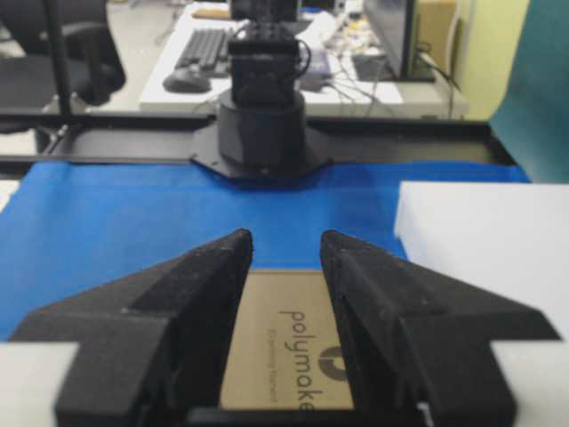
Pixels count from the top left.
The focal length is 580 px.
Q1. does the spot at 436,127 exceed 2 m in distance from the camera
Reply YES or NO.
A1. NO.

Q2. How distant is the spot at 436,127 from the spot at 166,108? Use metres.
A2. 0.5

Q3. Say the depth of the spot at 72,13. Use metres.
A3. 1.6

